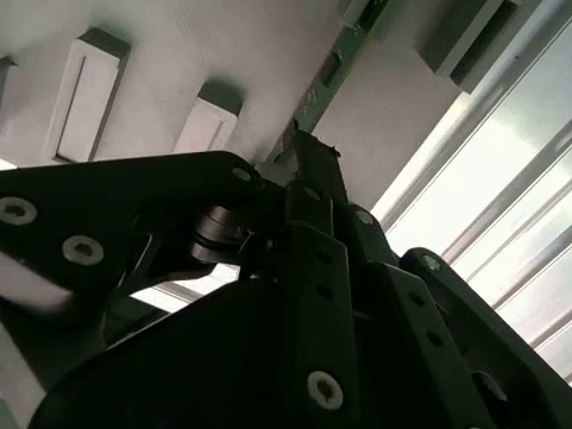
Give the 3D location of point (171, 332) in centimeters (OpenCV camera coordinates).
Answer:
(-1.8, 1.8, 7.3)

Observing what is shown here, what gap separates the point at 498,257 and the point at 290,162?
14.1cm

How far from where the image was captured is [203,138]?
0.183m

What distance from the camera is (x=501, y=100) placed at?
19.0 cm

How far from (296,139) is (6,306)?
10.6 cm

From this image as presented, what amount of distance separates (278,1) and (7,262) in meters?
0.132

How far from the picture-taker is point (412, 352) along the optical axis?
8.2cm

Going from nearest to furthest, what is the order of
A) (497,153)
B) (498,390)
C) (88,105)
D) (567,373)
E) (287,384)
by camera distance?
(287,384), (498,390), (88,105), (497,153), (567,373)

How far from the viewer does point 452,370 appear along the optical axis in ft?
0.266

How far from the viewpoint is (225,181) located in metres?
0.111

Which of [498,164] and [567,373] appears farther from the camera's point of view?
[567,373]

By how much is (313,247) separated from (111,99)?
0.401 feet

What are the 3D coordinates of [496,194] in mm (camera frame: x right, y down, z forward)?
(96, -9, 215)

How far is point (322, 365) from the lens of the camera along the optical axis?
0.070 metres

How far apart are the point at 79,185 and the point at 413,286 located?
7.0 centimetres

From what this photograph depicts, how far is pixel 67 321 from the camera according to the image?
2.80 inches

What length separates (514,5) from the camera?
0.142m

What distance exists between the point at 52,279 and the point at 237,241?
5.4cm

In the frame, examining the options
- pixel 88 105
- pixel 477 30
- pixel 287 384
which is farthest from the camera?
pixel 88 105

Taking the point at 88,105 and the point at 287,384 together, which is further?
the point at 88,105

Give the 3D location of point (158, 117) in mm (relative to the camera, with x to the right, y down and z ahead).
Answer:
(-52, -40, 189)

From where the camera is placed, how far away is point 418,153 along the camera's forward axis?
204 mm

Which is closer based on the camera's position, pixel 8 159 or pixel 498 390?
pixel 498 390
